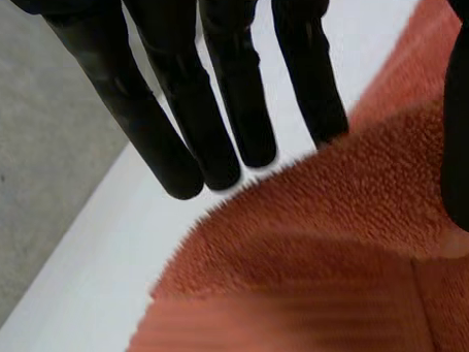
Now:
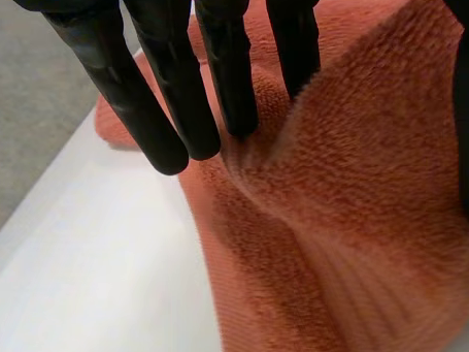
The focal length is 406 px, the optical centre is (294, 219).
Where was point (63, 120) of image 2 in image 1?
[9, 287]
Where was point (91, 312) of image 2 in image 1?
out of view
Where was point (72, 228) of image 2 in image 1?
out of view
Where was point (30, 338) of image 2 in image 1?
out of view
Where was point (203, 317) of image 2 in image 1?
out of view
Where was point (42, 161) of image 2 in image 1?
out of view
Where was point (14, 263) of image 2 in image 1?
out of view
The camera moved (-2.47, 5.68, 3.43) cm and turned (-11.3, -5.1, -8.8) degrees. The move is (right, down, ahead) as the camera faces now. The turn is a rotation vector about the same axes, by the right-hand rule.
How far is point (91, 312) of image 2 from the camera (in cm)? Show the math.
Match in image 1: out of view, so can't triangulate
Estimated depth ≈ 23.4 cm
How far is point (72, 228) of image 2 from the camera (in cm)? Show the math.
Match in image 1: out of view, so can't triangulate
Estimated depth ≈ 33.0 cm
